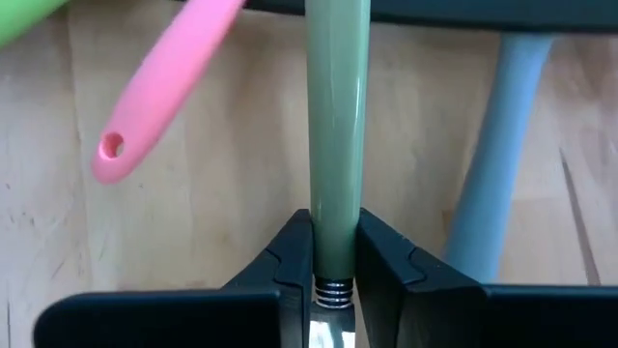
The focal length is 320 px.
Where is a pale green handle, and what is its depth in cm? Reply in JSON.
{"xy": [338, 17], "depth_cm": 7.6}
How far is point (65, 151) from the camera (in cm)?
12.0
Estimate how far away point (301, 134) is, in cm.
11.4
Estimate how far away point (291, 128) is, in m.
0.115
